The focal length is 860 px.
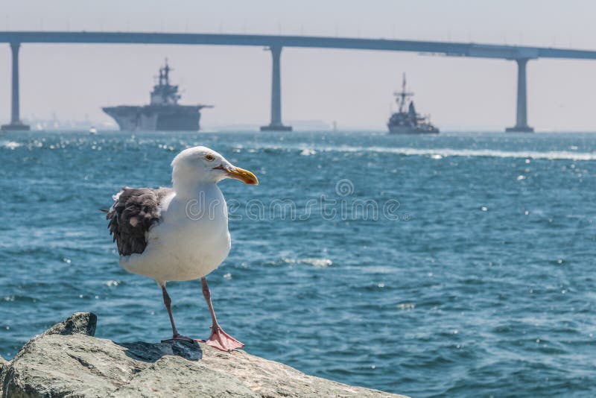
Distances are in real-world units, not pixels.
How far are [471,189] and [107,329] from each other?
90.9ft

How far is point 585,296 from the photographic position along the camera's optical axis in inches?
555

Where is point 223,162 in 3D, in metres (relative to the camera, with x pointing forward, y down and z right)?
(4.39, -0.19, -0.38)

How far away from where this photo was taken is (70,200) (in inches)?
1131

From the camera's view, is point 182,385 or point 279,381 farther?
point 279,381

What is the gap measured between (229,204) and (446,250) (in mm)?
12133

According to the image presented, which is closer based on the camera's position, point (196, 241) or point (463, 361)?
point (196, 241)

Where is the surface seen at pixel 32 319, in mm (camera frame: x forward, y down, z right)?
(12125, 1703, -3760)

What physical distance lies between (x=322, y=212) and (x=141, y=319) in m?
15.3

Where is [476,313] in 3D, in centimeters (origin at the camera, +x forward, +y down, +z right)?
(1281, 171, 267)

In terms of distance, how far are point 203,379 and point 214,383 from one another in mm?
53

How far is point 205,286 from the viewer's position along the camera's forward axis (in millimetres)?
4887

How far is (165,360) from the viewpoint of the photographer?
385cm

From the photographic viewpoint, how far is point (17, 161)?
52438 millimetres

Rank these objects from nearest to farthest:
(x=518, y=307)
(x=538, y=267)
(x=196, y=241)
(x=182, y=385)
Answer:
(x=182, y=385) → (x=196, y=241) → (x=518, y=307) → (x=538, y=267)

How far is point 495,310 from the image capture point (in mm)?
13008

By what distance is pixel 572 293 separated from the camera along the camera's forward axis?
1433 cm

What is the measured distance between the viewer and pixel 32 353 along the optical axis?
388 cm

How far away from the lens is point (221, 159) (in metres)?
4.43

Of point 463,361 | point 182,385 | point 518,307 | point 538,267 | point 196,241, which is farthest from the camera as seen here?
point 538,267

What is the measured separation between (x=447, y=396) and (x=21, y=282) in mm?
8092

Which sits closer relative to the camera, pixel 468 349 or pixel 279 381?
pixel 279 381

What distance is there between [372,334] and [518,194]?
25047mm
